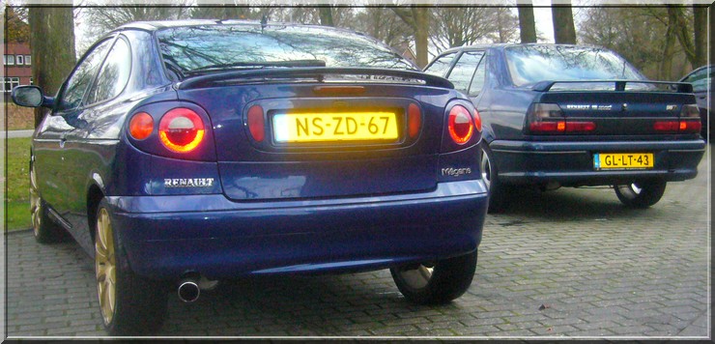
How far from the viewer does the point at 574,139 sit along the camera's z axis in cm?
758

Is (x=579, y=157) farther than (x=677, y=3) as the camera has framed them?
No

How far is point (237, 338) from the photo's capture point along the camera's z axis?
4250 millimetres

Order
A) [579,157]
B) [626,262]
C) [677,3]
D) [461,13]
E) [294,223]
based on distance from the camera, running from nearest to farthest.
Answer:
[294,223] < [626,262] < [579,157] < [677,3] < [461,13]

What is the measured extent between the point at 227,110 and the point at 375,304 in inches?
62.9

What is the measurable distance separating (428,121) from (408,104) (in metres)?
0.13

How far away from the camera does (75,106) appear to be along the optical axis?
17.9 feet

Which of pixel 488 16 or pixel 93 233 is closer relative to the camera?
pixel 93 233

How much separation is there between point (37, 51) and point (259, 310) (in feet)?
17.6

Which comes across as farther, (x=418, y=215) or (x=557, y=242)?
(x=557, y=242)

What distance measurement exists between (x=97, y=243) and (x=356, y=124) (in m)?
1.47

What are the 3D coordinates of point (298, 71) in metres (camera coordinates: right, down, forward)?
(-0.27, -0.45, 3.99)

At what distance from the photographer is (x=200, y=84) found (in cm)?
388

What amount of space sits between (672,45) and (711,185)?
30739mm

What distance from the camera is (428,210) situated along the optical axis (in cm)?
408

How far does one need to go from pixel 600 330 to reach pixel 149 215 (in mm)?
2224

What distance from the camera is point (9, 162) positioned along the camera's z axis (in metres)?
13.9

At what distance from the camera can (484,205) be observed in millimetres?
4305

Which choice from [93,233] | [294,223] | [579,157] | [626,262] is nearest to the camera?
[294,223]

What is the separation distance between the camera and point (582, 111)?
24.7ft

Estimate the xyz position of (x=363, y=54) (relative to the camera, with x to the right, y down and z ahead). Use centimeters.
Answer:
(3, -64, 488)

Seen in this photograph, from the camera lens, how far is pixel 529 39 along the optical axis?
16094mm

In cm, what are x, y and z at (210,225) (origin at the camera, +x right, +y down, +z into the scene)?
(-61, 22, 372)
